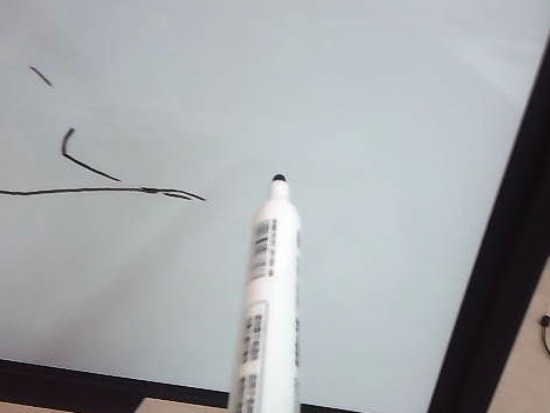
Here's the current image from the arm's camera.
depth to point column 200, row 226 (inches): 14.0
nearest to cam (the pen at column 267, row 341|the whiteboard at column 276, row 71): pen
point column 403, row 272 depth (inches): 13.7
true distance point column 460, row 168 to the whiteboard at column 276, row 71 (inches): 4.7
